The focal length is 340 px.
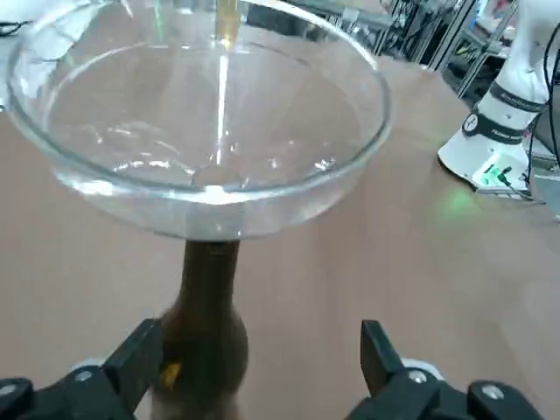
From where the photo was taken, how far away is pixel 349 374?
1.397 feet

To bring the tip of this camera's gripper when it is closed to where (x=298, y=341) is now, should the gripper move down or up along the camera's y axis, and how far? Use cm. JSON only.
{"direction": "down", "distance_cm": 11.5}

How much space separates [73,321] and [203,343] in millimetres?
252

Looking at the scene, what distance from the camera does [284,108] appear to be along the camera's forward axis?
0.202 m

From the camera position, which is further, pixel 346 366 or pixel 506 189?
pixel 506 189

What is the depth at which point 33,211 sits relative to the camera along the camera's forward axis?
489 millimetres

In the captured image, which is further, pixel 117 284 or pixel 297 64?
pixel 117 284

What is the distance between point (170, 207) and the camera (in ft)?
0.396

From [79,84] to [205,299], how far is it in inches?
5.37

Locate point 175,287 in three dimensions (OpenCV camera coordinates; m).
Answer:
(-0.143, 0.098, 0.458)

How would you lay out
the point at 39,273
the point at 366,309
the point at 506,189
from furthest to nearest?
1. the point at 506,189
2. the point at 366,309
3. the point at 39,273

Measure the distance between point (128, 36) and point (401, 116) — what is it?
924 millimetres

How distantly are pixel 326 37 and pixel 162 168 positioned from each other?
0.117 meters

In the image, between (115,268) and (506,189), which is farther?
(506,189)

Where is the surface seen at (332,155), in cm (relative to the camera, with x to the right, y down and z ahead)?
(2.6, -3.1, 17.8)

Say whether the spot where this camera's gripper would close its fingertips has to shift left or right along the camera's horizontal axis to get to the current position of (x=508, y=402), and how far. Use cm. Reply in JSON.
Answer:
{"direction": "right", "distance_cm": 6.5}

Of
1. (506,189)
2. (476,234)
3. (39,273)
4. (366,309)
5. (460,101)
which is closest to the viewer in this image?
(39,273)

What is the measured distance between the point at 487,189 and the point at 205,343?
30.73 inches

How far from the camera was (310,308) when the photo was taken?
1.576ft

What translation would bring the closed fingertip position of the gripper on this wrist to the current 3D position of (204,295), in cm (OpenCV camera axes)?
(-3.9, -0.2, 5.0)

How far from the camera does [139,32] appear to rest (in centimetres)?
19.0

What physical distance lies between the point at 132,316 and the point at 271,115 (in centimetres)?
33.4

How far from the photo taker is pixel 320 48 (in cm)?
18.9

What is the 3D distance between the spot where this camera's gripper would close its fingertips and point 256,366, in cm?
28.6

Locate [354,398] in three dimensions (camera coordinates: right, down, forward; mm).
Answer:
(89, 222, 408)

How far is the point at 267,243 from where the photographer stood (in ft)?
1.785

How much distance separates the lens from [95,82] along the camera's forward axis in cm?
17.7
